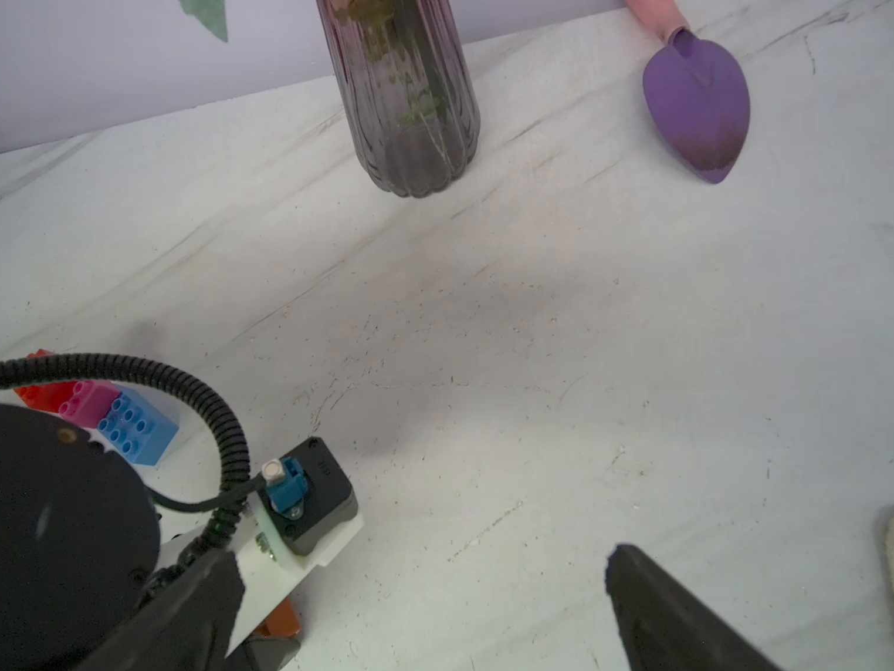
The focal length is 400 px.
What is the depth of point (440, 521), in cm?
24.3
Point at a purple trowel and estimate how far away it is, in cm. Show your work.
Position in the image: (696, 116)
Edge pixels: (645, 96), (744, 78)
Size in pixels = sqrt((744 - 645)**2 + (96 - 78)**2) = 101 px
Actual size ~ 7.0 cm
Depth = focal length * actual size / size in pixels = 400 * 7.0 / 101 = 27.7 cm
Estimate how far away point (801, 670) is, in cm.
18.4
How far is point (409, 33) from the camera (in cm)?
22.7
